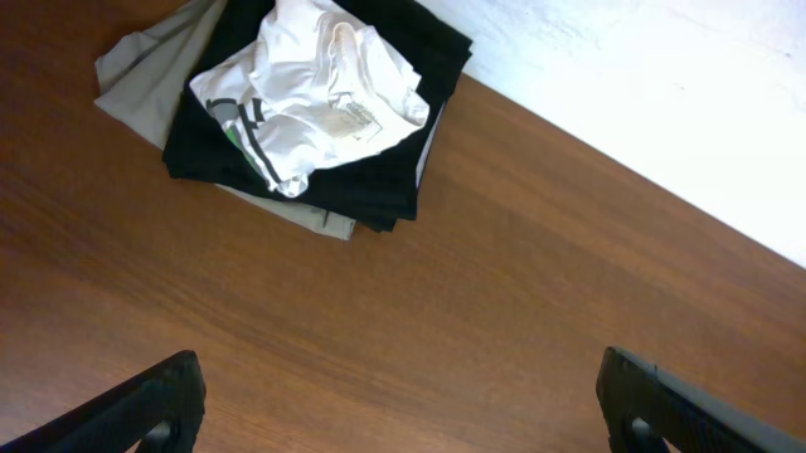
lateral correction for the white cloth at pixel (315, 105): Left
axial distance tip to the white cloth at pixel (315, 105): 35.4 cm
